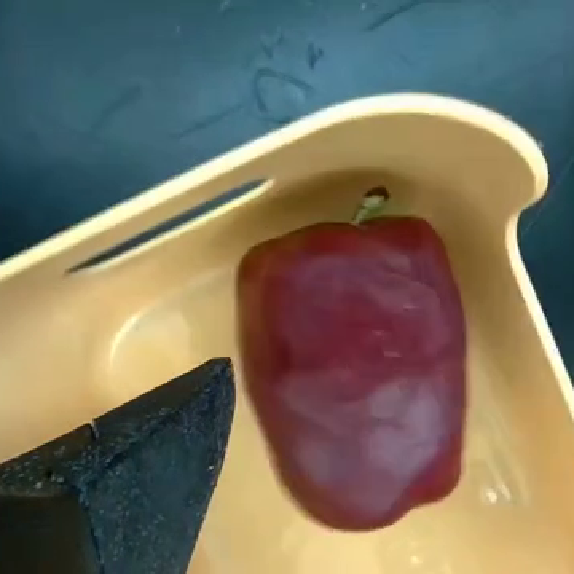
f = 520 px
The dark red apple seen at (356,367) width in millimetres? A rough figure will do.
I'd put it at 56 millimetres.
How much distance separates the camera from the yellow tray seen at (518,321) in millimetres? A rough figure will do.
The depth is 136 millimetres.
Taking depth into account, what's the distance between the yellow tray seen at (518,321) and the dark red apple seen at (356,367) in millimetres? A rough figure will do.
It comes to 46 millimetres.
